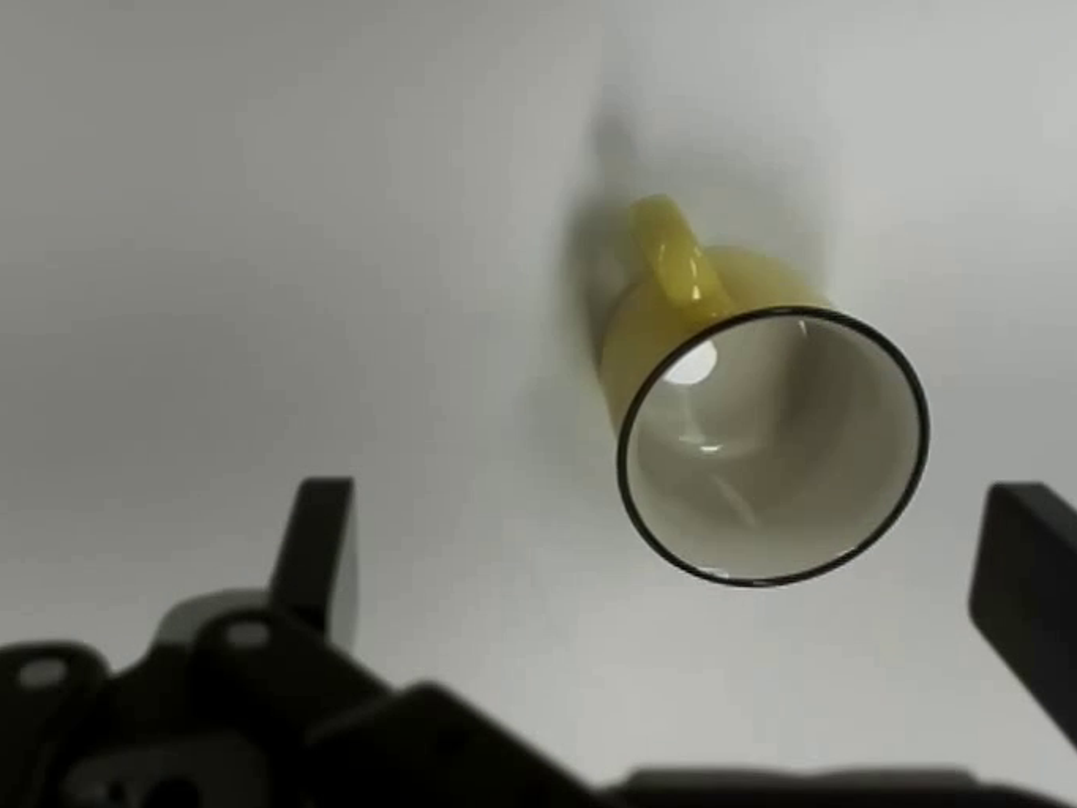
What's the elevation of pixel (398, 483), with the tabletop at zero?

0.0cm.

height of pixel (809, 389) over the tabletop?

1.6cm.

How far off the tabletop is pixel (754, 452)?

2.2cm.

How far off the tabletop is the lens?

40.7cm.

